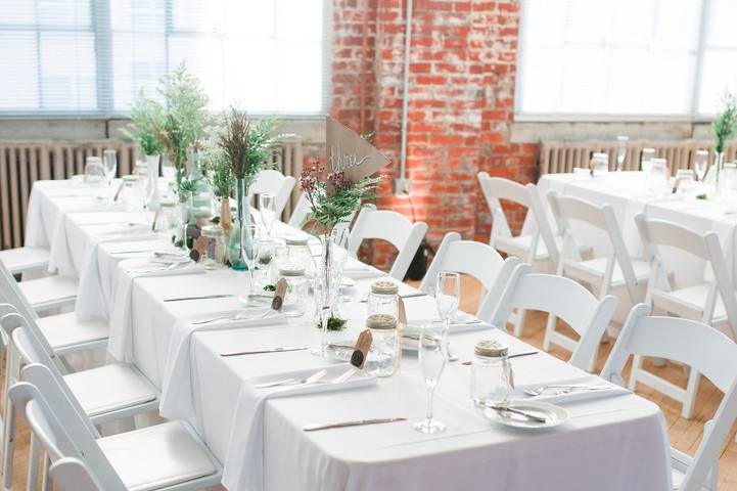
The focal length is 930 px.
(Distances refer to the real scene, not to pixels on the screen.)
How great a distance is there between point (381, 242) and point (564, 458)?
4.49m

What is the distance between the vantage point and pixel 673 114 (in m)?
7.61

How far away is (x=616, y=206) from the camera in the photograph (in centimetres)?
516

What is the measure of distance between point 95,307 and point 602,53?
16.1ft

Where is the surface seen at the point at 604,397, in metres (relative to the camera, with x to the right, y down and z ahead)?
(0.56, 0.36, 2.21)

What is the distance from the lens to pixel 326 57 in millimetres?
6457

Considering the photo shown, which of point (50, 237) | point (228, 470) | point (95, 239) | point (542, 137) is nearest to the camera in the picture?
point (228, 470)

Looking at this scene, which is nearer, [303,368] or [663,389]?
[303,368]

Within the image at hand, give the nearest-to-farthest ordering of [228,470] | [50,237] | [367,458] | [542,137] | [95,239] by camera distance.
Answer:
[367,458]
[228,470]
[95,239]
[50,237]
[542,137]

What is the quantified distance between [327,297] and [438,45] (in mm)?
3946

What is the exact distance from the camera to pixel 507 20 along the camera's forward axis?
6539 mm

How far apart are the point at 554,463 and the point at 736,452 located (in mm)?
2059

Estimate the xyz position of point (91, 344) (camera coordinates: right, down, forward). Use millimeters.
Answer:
(-1055, 376, 3529)

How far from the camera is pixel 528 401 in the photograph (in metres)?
2.12

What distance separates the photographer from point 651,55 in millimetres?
7418

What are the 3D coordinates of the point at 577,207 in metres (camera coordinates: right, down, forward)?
(1.05, -0.19, 4.64)

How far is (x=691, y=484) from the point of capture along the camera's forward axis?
7.54ft

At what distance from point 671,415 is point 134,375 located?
2.38 metres

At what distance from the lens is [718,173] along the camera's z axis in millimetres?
5195

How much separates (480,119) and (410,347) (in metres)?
4.34

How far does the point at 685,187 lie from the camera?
516 cm

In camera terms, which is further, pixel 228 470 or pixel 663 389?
pixel 663 389
